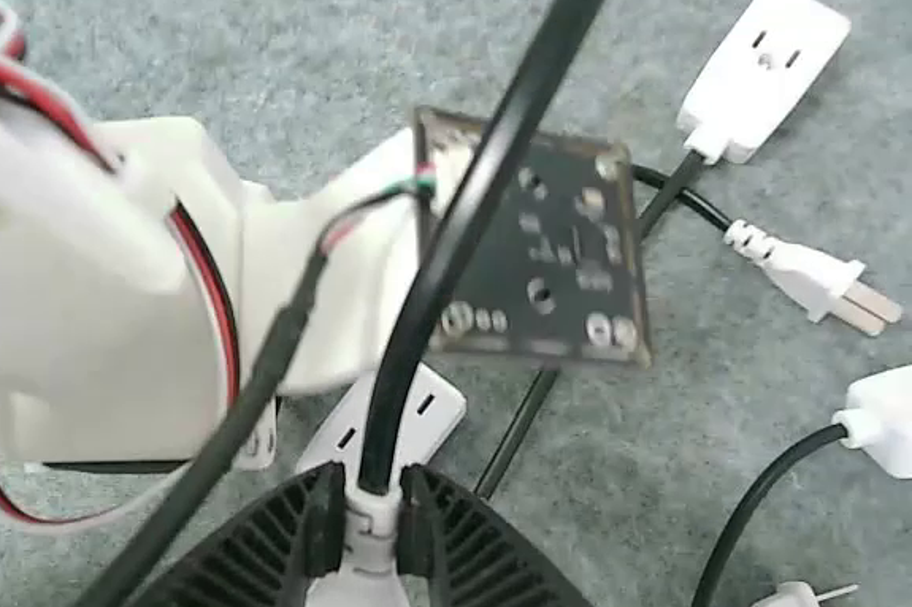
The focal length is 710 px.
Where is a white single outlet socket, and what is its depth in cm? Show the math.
Position in the image: (760, 53)
Opposite edges: (718, 47), (797, 106)
Apparent span = √((797 − 718)² + (106 − 47)²) = 99 px
Physical span ≈ 3.0 cm
Depth = focal length × physical span ÷ apparent span = 710 × 3.0 ÷ 99 = 21.5 cm
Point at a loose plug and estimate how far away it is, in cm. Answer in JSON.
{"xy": [804, 281], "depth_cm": 21.3}
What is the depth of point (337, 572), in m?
0.12
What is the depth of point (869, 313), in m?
0.21
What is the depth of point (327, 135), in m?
0.25
